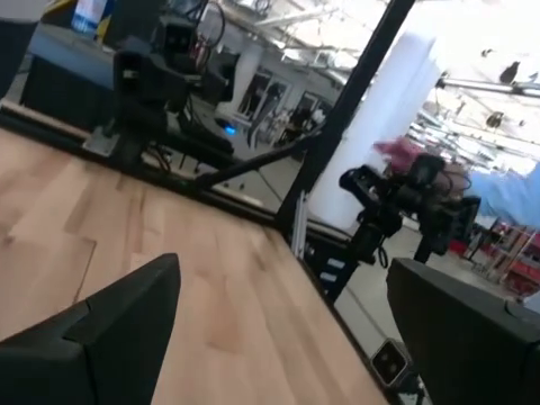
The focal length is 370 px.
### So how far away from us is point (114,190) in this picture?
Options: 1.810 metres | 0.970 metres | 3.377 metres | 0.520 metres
0.520 metres

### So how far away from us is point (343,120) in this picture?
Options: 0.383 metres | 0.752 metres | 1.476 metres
0.752 metres

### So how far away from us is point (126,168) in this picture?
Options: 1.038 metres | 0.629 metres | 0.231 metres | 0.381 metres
0.629 metres

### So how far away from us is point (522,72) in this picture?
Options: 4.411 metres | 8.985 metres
4.411 metres

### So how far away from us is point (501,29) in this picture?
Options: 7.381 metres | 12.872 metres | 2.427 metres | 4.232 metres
4.232 metres

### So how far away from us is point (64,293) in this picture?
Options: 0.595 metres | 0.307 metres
0.307 metres

